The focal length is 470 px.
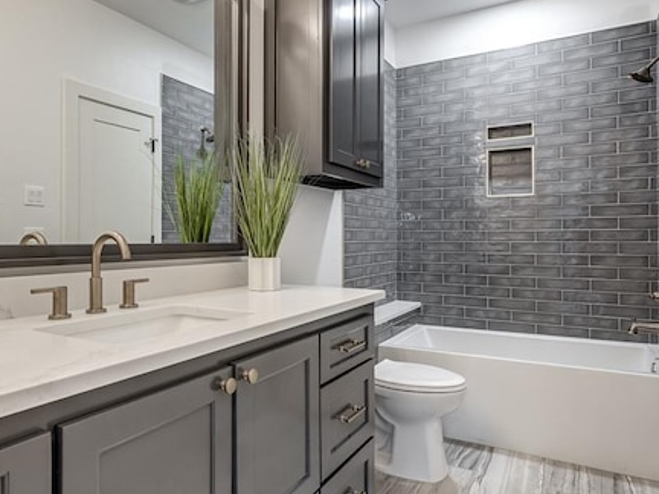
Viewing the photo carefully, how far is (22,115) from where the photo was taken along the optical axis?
116cm

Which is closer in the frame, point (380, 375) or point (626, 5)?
point (380, 375)

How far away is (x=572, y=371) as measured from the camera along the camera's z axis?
2498 millimetres

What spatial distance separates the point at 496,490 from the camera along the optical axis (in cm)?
220

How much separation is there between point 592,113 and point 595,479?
7.19ft

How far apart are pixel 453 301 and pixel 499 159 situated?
3.58ft

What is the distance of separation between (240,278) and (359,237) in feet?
4.24

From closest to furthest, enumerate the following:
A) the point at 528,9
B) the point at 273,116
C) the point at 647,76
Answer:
the point at 273,116, the point at 647,76, the point at 528,9

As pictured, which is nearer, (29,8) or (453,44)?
(29,8)

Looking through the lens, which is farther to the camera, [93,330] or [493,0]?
[493,0]

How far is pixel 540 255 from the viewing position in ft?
10.8

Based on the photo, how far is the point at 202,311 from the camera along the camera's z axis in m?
1.39

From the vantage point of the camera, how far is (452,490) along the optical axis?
7.20ft

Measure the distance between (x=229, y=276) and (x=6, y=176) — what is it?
0.92 meters

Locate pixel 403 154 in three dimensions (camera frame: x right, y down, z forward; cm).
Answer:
(58, -73, 372)

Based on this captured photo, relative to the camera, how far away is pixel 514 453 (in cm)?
259

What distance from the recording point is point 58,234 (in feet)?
4.10

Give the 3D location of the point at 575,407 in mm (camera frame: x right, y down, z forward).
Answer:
(1264, 827, 2484)

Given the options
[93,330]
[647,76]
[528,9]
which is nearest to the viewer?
[93,330]

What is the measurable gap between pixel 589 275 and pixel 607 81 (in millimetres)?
1257

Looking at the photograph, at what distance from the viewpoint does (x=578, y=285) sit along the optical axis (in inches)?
126

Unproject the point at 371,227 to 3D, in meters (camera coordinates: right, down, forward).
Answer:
(0.29, -0.14, 3.30)

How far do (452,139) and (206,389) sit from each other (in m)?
3.05
